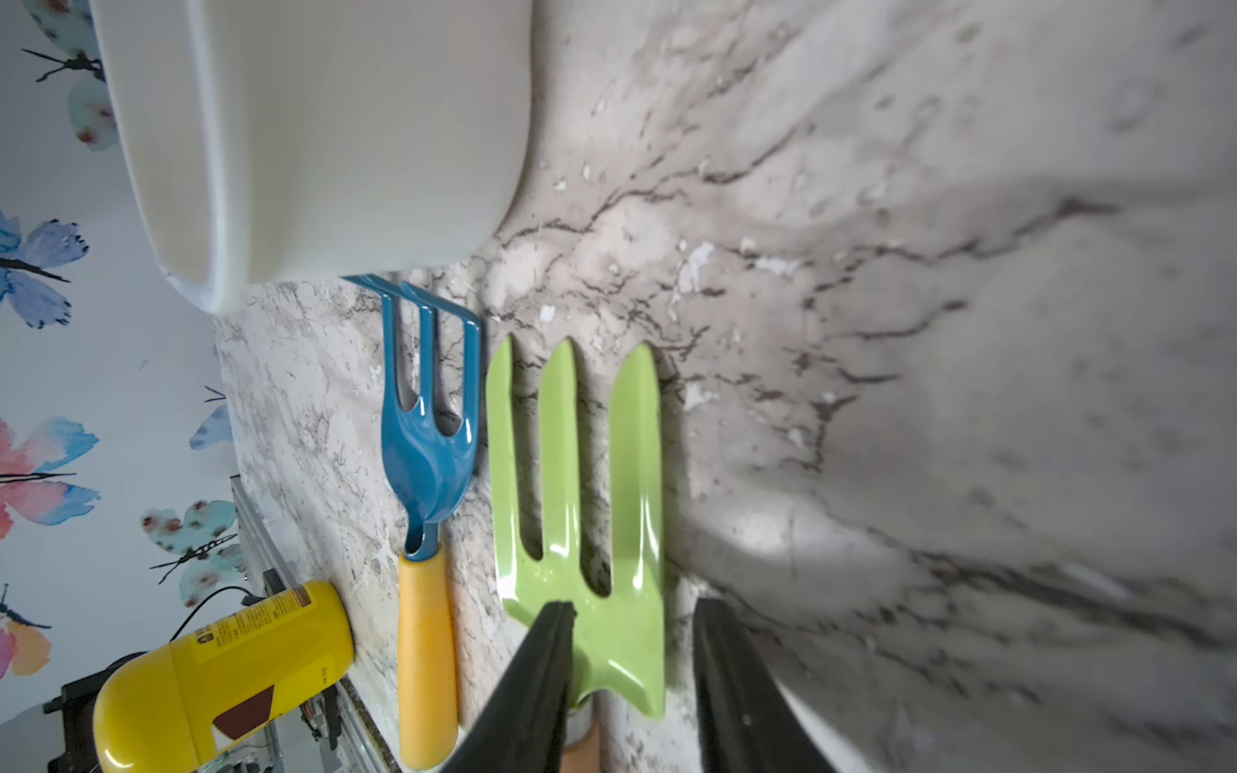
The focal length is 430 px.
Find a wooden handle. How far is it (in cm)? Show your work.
Location: (427, 645)
Edge pixels: (398, 661), (454, 659)
Size in the image = √((454 - 398)² + (661 - 659)²) = 56 px
Real size ≈ 2.3 cm
Depth = focal length × real size / size in the image = 430 × 2.3 / 56 = 17.7 cm
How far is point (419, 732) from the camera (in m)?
0.192
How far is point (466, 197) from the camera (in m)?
0.101
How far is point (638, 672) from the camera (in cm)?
11.1
